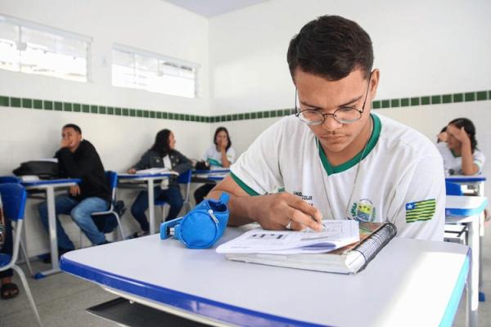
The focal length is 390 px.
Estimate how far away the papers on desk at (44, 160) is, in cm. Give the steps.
Edges: (31, 160), (57, 162)
True size ≈ 26.2 cm
Size in the image = √((57 − 31)² + (162 − 160)²) = 26 px
Depth = focal length × true size / size in the image = 390 × 26.2 / 26 = 393.0 cm
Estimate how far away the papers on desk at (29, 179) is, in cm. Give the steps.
Edges: (20, 179), (39, 178)
True size ≈ 16.6 cm
Size in the image = √((39 − 20)² + (179 − 178)²) = 19 px
Depth = focal length × true size / size in the image = 390 × 16.6 / 19 = 340.7 cm
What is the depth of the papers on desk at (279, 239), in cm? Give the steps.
Edges: (215, 249), (359, 231)
True size ≈ 28.3 cm
Size in the image = √((359 − 215)² + (249 − 231)²) = 145 px
Depth = focal length × true size / size in the image = 390 × 28.3 / 145 = 76.1 cm
